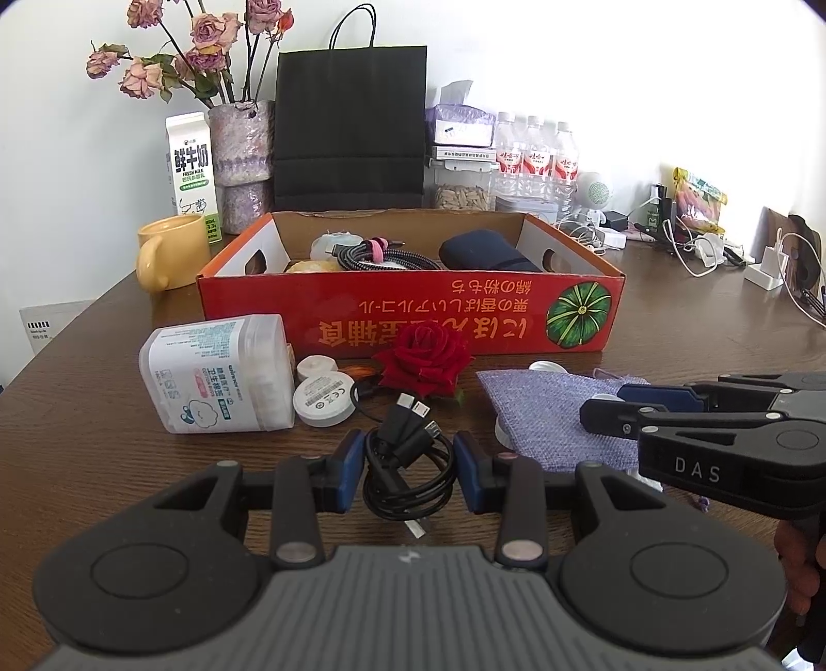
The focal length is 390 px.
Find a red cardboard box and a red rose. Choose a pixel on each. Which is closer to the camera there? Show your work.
Red cardboard box: at (413, 314), depth ≈ 26.9 cm
Red rose: at (426, 359), depth ≈ 23.0 cm
Compare the depths: 23.0 < 26.9
Closer: red rose
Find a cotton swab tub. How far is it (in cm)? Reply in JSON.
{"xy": [217, 380], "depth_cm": 18.4}
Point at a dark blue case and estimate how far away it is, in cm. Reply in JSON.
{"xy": [485, 253], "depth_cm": 35.3}
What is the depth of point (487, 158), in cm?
55.2
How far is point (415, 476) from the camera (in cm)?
19.4
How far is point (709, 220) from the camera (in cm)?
72.1
